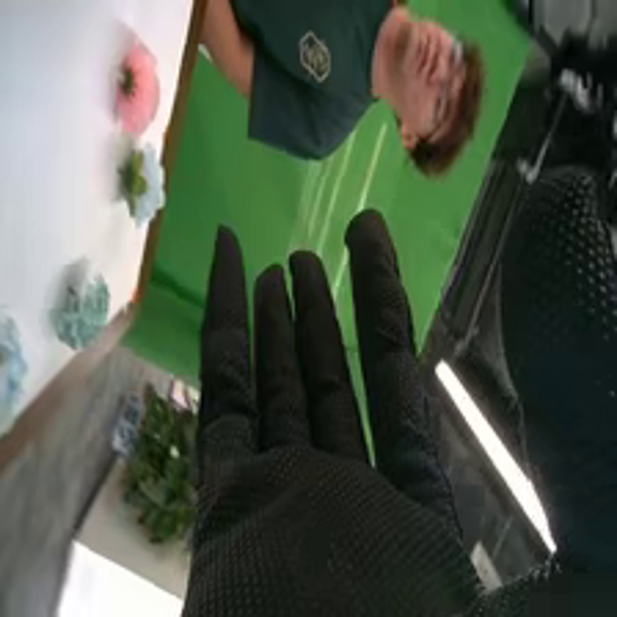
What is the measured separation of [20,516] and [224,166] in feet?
5.340

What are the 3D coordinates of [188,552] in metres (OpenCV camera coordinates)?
(-0.998, 1.126, 2.518)

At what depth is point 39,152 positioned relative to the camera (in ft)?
0.669

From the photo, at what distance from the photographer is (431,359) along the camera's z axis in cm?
290.6

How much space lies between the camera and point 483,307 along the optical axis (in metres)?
2.540

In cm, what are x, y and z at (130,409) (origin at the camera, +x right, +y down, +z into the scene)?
(-161.9, 51.7, 277.4)

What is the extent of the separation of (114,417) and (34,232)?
2.967 meters

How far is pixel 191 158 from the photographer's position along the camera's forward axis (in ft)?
4.391

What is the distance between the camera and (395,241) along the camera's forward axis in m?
1.489

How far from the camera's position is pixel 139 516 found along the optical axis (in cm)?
251.0

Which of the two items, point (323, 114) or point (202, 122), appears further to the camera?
point (202, 122)

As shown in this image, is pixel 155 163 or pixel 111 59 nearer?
pixel 111 59

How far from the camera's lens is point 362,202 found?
1451 mm

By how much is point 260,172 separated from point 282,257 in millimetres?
234

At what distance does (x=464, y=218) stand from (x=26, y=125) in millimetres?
1612

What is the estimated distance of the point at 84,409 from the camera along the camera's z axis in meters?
2.216

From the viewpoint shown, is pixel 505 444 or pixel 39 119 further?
pixel 505 444

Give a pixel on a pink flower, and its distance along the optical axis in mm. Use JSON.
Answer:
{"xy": [136, 89], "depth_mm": 265}
